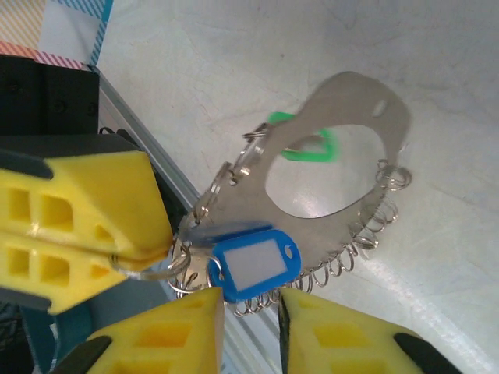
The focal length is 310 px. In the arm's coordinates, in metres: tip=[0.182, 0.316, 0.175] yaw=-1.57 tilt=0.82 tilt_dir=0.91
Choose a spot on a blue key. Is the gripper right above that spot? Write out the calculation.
Blue key: pixel (251, 266)
Where the gripper would land: (264, 297)
Error right in the picture ≈ -0.007 m
Error up in the picture ≈ 0.008 m
Picture right, in the arm's axes = (cos(yaw), sin(yaw)) = (cos(-1.57), sin(-1.57)) = (0.001, -1.000)
Picture up, in the arm's axes = (-sin(yaw), cos(yaw)) = (1.000, 0.001)
Move = error right · picture right + error up · picture up = -0.007 · (0.001, -1.000) + 0.008 · (1.000, 0.001) = (0.008, 0.007) m
Target = tip + move = (0.182, 0.316) + (0.008, 0.007) = (0.190, 0.323) m
Distance to move = √(0.008² + 0.007²) = 0.011 m
Lined up (within 0.02 m)? 0.011 < 0.02, so yes
